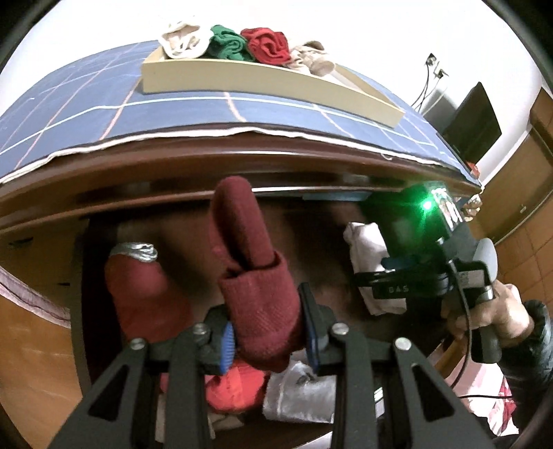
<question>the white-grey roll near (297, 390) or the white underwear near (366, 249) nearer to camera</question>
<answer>white-grey roll</answer>
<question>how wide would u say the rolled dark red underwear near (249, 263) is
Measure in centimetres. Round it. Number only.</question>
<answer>3</answer>
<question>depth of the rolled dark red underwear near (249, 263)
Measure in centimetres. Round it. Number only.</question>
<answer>8</answer>
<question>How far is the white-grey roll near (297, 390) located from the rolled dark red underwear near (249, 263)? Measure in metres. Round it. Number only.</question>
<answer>0.10</answer>
